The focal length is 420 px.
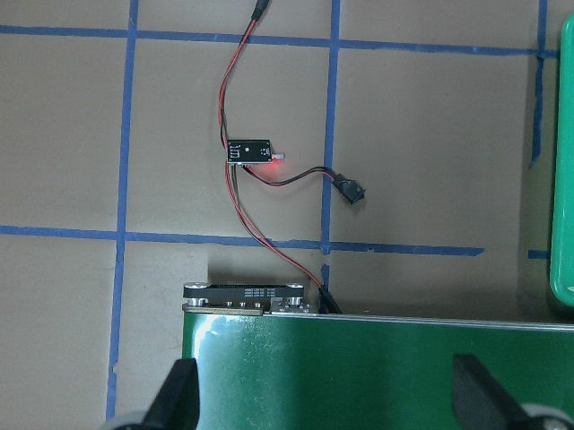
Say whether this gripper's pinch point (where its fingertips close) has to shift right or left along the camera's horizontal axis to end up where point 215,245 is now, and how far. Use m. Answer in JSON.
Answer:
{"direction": "left", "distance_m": 0.099}

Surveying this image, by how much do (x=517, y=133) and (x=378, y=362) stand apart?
313 millimetres

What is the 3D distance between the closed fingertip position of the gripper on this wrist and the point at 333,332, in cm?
25.9

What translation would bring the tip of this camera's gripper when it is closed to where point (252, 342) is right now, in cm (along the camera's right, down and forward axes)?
(-4.9, 6.7, 25.1)

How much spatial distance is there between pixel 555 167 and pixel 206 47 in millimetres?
437

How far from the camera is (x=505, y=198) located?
0.49m

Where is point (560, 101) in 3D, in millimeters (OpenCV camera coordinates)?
(314, -134, 481)

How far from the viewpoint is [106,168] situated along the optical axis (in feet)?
1.61

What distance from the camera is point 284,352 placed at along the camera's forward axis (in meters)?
0.41

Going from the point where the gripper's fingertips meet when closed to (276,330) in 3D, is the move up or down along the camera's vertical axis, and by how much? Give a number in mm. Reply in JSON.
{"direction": "down", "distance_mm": 55}

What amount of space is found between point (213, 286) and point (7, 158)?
0.30 m

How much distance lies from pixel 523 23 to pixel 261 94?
1.062 feet

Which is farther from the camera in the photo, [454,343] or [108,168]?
[108,168]

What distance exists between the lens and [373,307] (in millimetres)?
487

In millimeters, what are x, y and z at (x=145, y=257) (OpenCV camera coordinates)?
(-169, 48, 489)

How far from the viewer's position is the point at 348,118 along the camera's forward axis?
492 mm

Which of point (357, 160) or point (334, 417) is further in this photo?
point (357, 160)

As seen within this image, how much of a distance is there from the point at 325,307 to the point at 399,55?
311 millimetres

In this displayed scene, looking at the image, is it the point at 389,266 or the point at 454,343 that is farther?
the point at 389,266

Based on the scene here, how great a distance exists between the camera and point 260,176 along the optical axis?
490 millimetres

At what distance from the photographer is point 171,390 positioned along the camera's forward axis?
0.403ft

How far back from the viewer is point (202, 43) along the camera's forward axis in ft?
1.62

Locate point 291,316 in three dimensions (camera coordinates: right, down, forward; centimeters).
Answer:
(0.2, 9.9, 41.2)

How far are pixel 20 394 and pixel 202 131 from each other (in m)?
0.38

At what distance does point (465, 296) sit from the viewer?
0.49 metres
